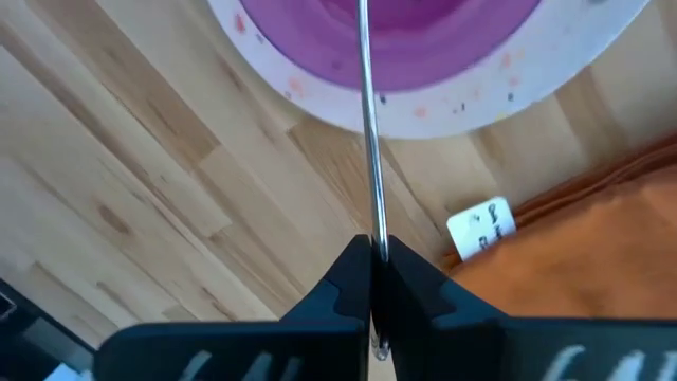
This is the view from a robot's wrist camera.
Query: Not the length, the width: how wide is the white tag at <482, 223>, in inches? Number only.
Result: 1.5
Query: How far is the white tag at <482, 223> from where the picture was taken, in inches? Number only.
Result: 8.0
